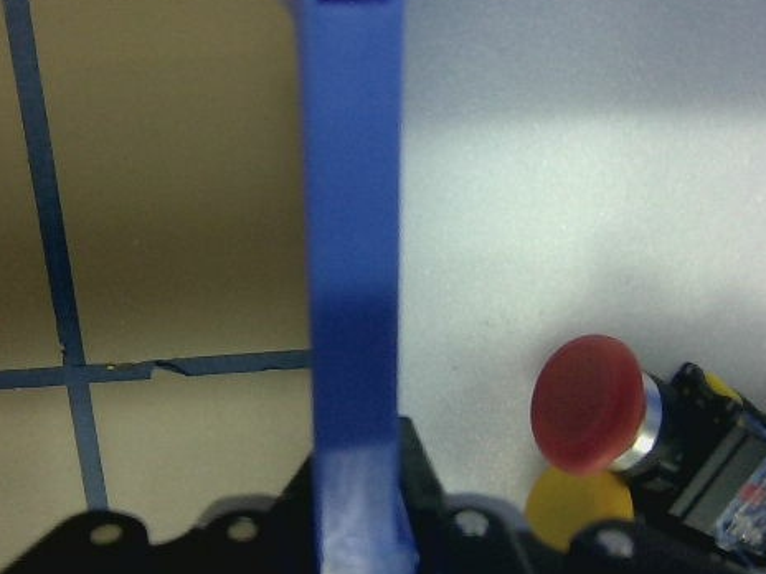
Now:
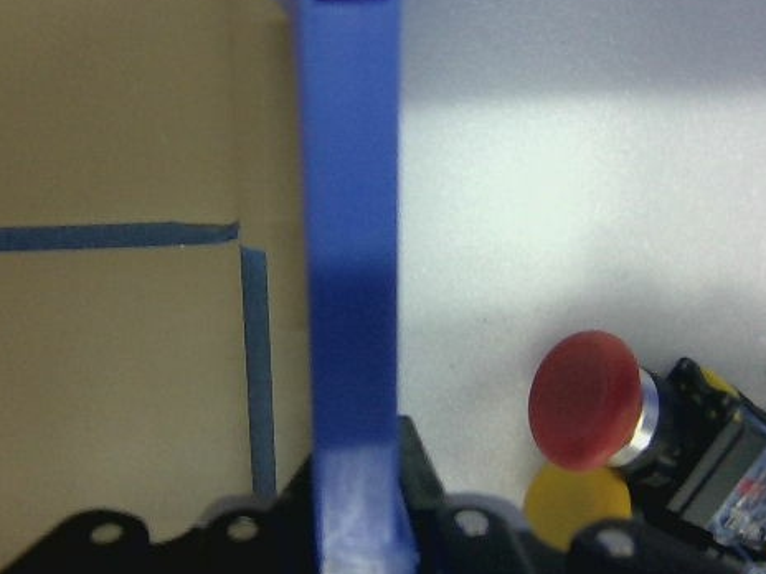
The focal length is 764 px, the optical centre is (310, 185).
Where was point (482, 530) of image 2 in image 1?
on the gripper
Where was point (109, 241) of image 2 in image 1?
out of view
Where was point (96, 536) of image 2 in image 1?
on the gripper
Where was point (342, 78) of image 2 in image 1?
moved
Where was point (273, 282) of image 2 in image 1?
out of view
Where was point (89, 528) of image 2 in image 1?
on the gripper
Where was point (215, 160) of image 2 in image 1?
out of view
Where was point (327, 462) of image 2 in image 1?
moved
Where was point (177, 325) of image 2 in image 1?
out of view
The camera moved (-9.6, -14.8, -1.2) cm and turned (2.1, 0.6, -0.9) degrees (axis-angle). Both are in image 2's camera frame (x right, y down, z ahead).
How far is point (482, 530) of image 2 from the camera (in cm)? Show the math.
In image 1: it moves with the camera, so can't triangulate
Estimated depth ~ 11.1 cm
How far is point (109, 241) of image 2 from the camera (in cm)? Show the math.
In image 1: out of view, so can't triangulate
Estimated depth ~ 29.3 cm
